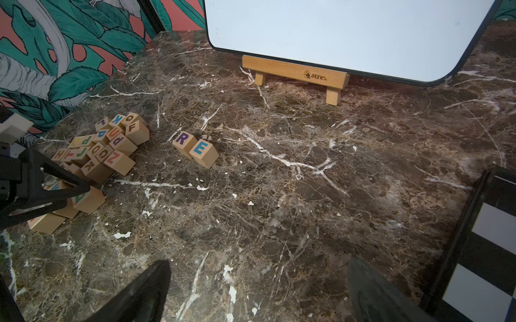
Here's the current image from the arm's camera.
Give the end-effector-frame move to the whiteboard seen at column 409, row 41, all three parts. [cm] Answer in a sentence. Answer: The whiteboard is 18.3 cm to the right, 11.5 cm up and 19.5 cm forward.
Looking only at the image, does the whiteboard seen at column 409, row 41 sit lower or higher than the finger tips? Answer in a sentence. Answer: In the image, the whiteboard seen at column 409, row 41 appears higher than the finger tips.
